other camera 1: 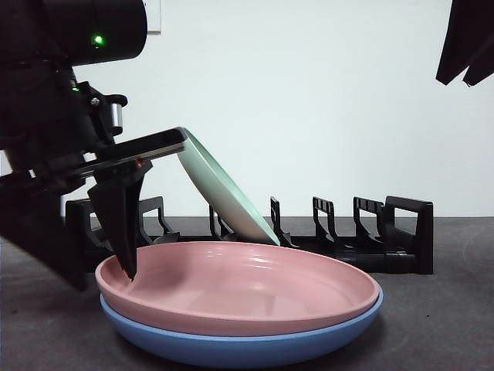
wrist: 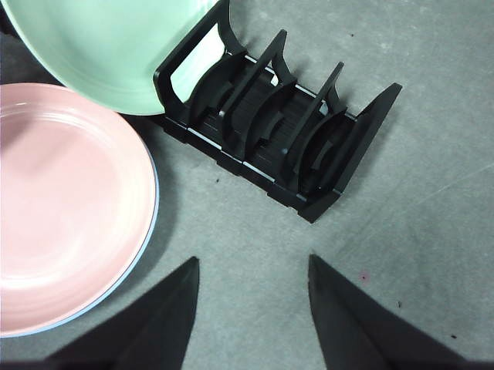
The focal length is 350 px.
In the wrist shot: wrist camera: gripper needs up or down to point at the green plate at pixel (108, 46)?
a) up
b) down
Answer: a) up
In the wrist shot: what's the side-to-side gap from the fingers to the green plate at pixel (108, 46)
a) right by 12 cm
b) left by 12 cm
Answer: b) left by 12 cm
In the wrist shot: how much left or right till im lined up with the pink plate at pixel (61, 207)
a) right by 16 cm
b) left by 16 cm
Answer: b) left by 16 cm
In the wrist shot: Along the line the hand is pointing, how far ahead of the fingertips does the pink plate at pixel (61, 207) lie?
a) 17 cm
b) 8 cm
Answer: a) 17 cm
